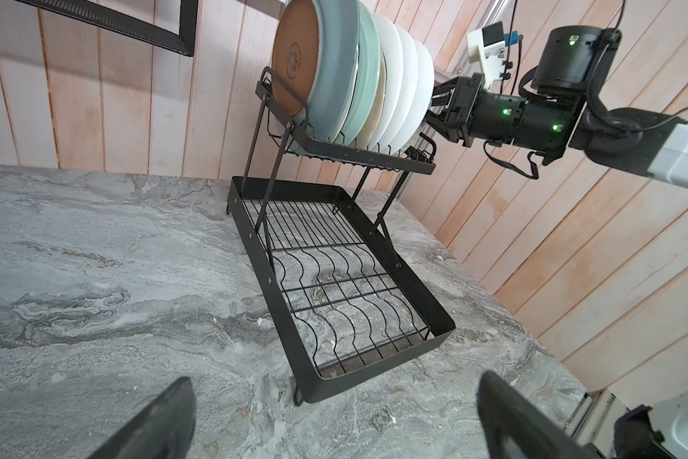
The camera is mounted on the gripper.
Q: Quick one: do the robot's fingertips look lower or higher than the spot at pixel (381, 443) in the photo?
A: higher
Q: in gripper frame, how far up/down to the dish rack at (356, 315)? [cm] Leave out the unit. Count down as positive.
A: 26.9
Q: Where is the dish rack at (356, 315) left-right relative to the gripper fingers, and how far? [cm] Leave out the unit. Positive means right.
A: 4.3
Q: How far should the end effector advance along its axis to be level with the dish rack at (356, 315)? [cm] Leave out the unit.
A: 32.5
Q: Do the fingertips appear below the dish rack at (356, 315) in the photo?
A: yes
